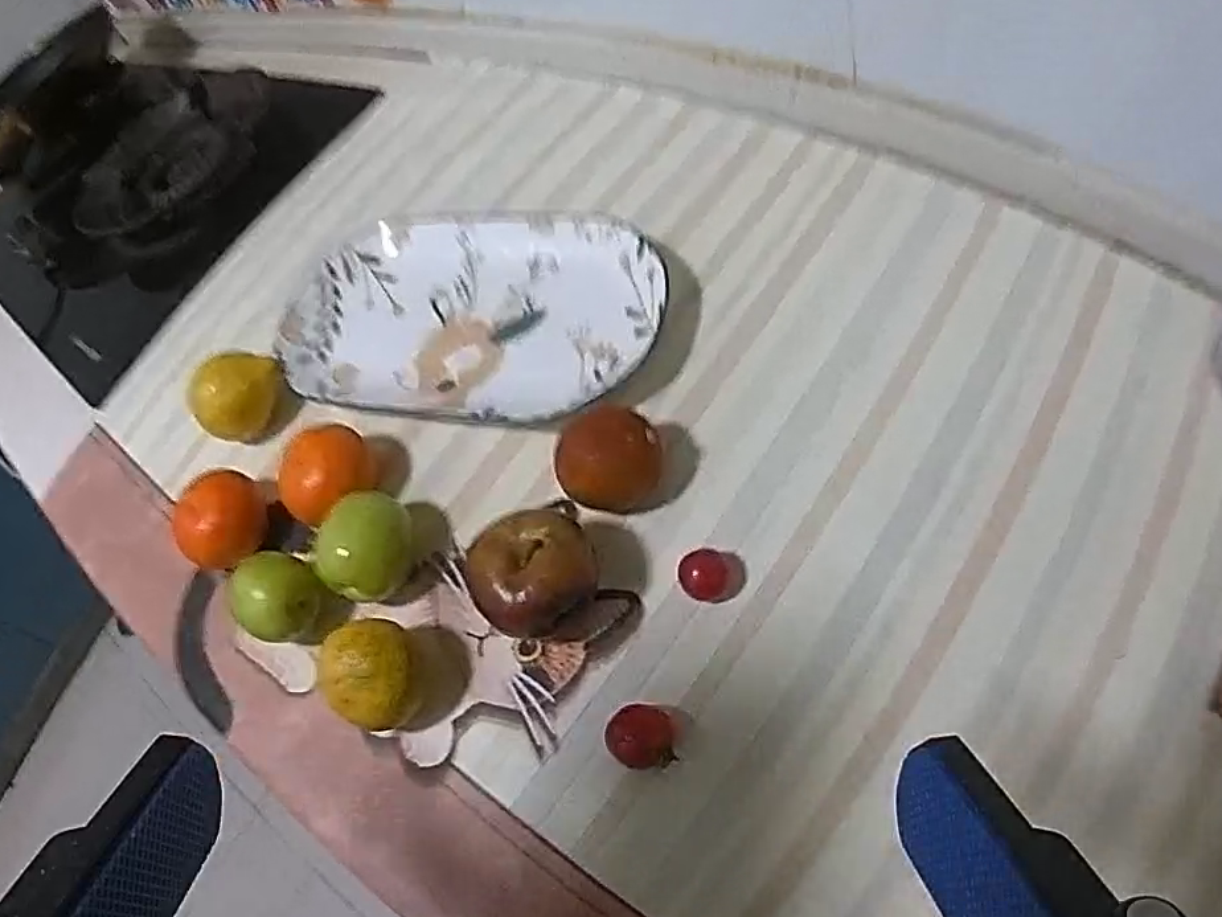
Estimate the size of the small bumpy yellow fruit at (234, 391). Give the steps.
Actual size: about 5.7 cm
Opposite edges: (225, 438), (242, 353)
Size in the image = sqrt((242 - 225)^2 + (438 - 353)^2) = 87 px
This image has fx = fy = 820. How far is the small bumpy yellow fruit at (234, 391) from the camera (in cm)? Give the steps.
Distance from the camera = focal length * actual size / size in the image = 820 * 5.7 / 87 = 53.7 cm
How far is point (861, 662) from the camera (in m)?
0.369
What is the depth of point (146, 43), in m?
1.039
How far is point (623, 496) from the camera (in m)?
0.418
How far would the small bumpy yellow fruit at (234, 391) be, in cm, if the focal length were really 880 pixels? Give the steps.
Distance from the camera = focal length * actual size / size in the image = 880 * 5.7 / 87 = 57.7 cm
